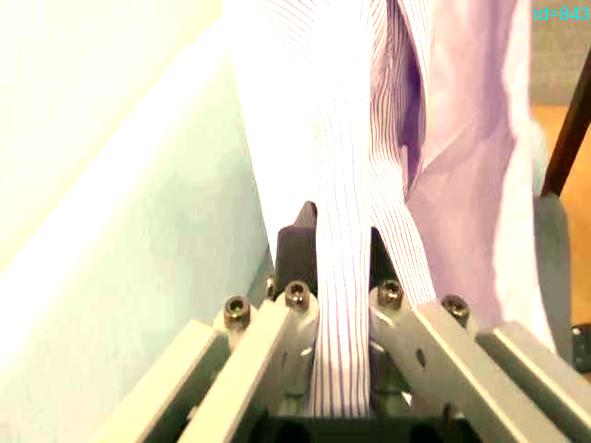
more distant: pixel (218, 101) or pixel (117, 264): pixel (218, 101)
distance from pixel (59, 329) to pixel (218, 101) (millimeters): 412
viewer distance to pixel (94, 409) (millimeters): 459
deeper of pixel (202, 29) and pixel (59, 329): pixel (202, 29)
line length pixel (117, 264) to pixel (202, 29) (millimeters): 459
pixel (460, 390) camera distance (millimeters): 67
